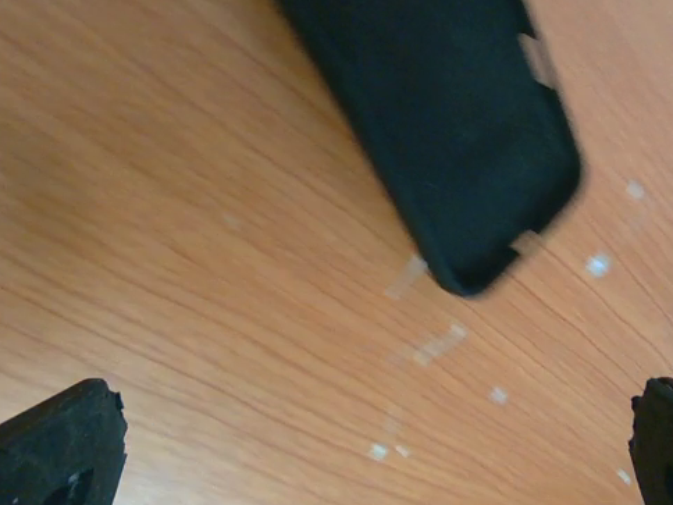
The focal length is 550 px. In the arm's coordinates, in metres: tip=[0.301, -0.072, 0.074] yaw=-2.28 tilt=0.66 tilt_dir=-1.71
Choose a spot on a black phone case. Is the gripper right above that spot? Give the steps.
Black phone case: pixel (409, 15)
Spot straight below the gripper: (245, 319)
Error right in the image ~ 0.051 m
Error up in the image ~ 0.087 m
Image right, in the arm's axes = (cos(yaw), sin(yaw)) = (cos(-2.28), sin(-2.28)) = (-0.651, -0.759)
Image up, in the arm's axes = (-sin(yaw), cos(yaw)) = (0.759, -0.651)
Move = error right * image right + error up * image up = 0.051 * (-0.651, -0.759) + 0.087 * (0.759, -0.651) = (0.033, -0.095) m
Target = tip + move = (0.301, -0.072) + (0.033, -0.095) = (0.334, -0.167) m
Distance to move = sqrt(0.033**2 + (-0.095)**2) = 0.101 m
Lined up (within 0.02 m)? 0.101 >= 0.02, so no
